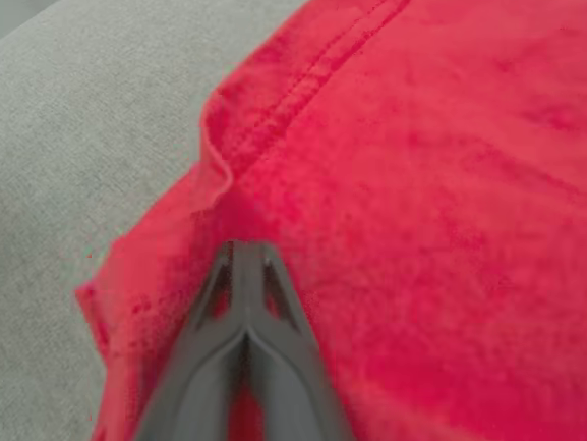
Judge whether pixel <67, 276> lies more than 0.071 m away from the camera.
yes
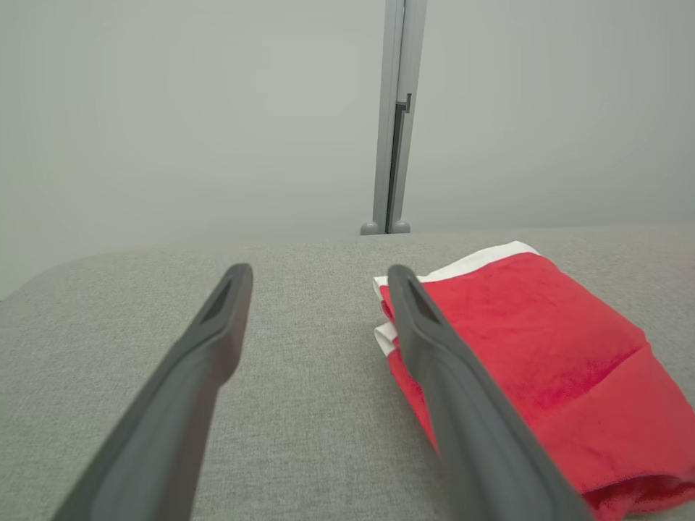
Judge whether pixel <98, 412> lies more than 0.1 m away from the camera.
yes
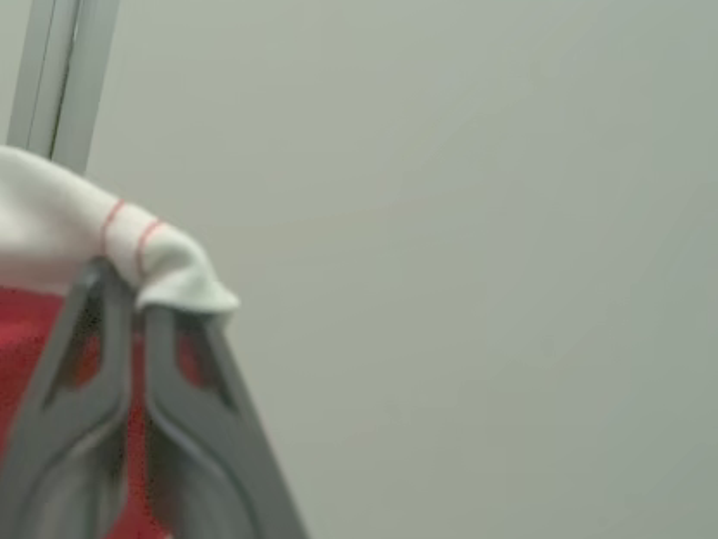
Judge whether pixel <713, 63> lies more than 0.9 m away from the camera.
no
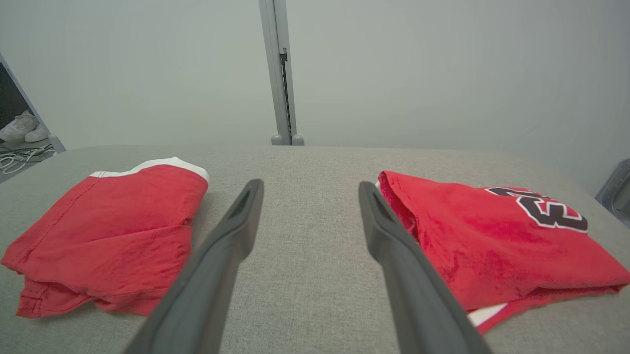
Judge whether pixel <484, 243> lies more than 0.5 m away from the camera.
no
